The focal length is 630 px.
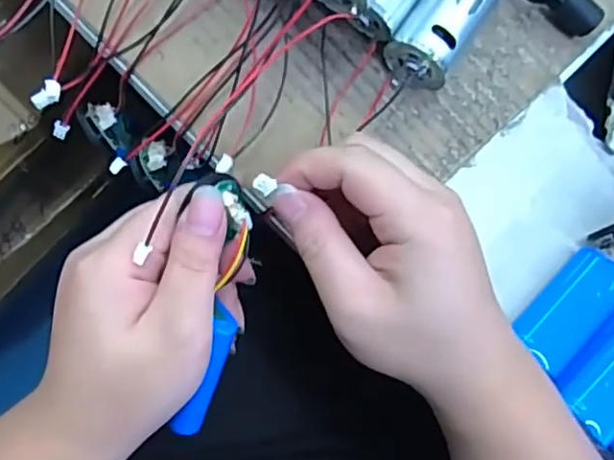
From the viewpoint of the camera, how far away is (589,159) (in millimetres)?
356

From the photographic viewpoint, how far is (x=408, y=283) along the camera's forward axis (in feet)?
0.818

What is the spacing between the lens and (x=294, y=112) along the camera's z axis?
13.02 inches

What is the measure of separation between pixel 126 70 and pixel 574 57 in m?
0.246

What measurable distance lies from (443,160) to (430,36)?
0.065 meters

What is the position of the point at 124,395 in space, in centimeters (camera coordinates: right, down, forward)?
(-7.3, 6.6, 24.3)

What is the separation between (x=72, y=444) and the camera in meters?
0.246

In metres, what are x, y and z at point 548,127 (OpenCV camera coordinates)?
(0.132, -0.055, 0.352)

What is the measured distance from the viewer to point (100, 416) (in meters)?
0.242

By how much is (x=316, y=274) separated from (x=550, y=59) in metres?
0.197

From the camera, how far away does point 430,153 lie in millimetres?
341

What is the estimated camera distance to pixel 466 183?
1.120 feet

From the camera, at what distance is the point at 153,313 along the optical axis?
252 mm

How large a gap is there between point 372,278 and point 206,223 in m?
0.072

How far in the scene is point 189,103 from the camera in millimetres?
316

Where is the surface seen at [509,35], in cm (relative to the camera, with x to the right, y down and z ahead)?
(11.1, -10.6, 35.6)
